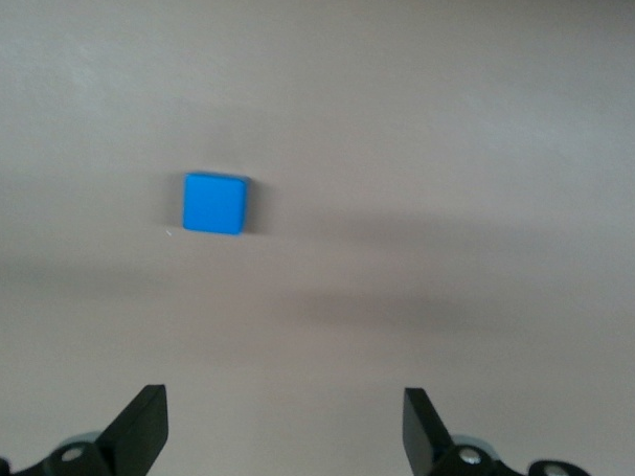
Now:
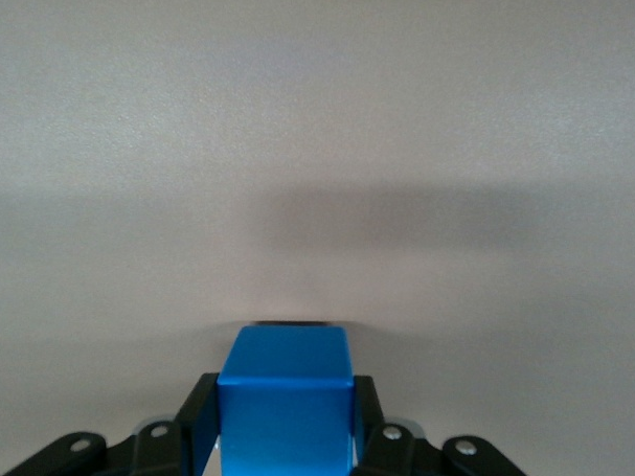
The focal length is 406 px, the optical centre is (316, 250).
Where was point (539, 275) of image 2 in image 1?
[340, 159]
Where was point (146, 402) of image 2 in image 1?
[133, 205]
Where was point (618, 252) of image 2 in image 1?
[379, 152]
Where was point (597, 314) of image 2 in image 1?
[368, 183]
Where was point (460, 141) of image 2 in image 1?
[305, 85]
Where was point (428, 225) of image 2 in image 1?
[287, 125]
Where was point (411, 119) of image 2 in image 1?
[282, 71]
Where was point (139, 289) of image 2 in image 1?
[136, 141]
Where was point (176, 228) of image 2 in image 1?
[159, 111]
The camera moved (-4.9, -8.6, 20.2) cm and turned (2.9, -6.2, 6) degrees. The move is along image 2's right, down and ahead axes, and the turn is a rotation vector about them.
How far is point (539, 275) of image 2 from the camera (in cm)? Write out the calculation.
Same point in image 1: (340, 159)
Lens distortion: small
Without the rotation = (340, 159) rotated by (-2.9, 6.2, -6) degrees = (375, 175)
Parallax in x = 375 - 539 = -164 px
Pixels from centre = 375 - 316 = 59 px
Depth = (focal length * move right - pixels from centre * move ahead) / parallax = (406 * (-4.9) - 59 * 20.2) / (-164) = (-1989.4 - 1191.8) / (-164) = -3181.2 / (-164) = 19.4 cm
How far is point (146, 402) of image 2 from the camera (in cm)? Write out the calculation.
Same point in image 1: (133, 205)
Lens distortion: small
Without the rotation = (133, 205) rotated by (-2.9, 6.2, -6) degrees = (182, 243)
Parallax in y = 243 - 402 = -159 px
Pixels from centre = 243 - 250 = -7 px
Depth = (focal length * move down - pixels from centre * move ahead) / parallax = (406 * (-8.6) - (-7) * 20.2) / (-159) = (-3491.6 - (-141.4)) / (-159) = -3350.2 / (-159) = 21.1 cm
